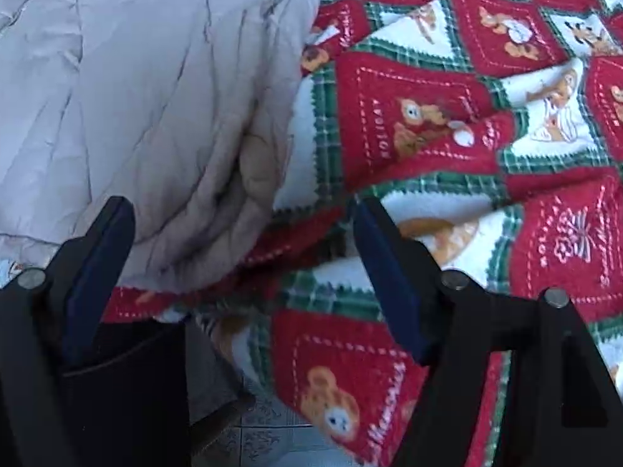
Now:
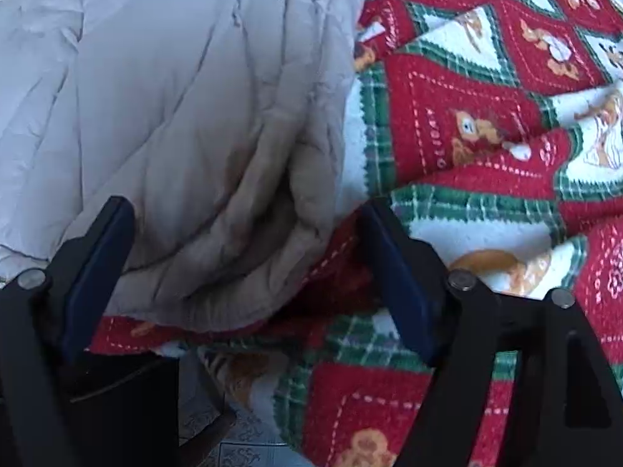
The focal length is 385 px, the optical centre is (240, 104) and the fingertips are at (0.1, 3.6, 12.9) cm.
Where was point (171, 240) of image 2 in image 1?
[159, 221]
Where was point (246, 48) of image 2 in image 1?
[212, 62]
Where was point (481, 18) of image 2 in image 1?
[436, 10]
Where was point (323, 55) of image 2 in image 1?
[272, 63]
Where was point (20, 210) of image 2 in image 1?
[40, 208]
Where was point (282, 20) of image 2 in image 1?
[238, 38]
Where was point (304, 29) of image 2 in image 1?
[253, 45]
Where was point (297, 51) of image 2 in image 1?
[246, 64]
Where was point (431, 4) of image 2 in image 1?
[388, 2]
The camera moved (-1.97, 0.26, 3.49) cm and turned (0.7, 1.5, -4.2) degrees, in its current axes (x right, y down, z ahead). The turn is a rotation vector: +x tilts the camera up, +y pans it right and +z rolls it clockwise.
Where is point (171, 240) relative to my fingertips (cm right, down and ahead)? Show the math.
Match in image 1: (159, 221)
Lens distortion: too large to triangulate
Depth by eye ≈ 12.2 cm
Right of the camera ≈ -2.3 cm
Down from the camera ≈ 4.6 cm
From the fingertips = (right, down, depth) - fingertips = (-2.3, 4.6, 12.2) - (0.1, 3.6, 12.9) = (-2.4, 1.0, -0.7) cm
If I closed now, would that point be between the fingertips? maybe
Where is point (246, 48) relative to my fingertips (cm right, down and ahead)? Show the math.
Match in image 1: (212, 62)
Lens distortion: small
Without the rotation = (212, 62) rotated by (-0.7, -1.5, 4.2) degrees = (205, 64)
Disparity in x = 205 - 246 = -41 px
Pixels from centre = 205 - 240 = -35 px
Depth = (focal length × move right - pixels from centre × move ahead) / disparity = (385 × (-1.97) - (-35) × 3.49) / (-41) = (-758.45 - (-122.15)) / (-41) = -636.3 / (-41) = 15.5 cm
Right of the camera = (x - centre x) × depth / focal length = (246 - 240) × 15.5 / 385 = 0.2 cm
Down from the camera = (y - centre y) × depth / focal length = (48 - 104) × 15.5 / 385 = -2.3 cm
From the fingertips = (right, down, depth) - fingertips = (0.2, -2.3, 15.5) - (0.1, 3.6, 12.9) = (0.1, -5.9, 2.6) cm
If I closed now, would that point be between the fingertips? no
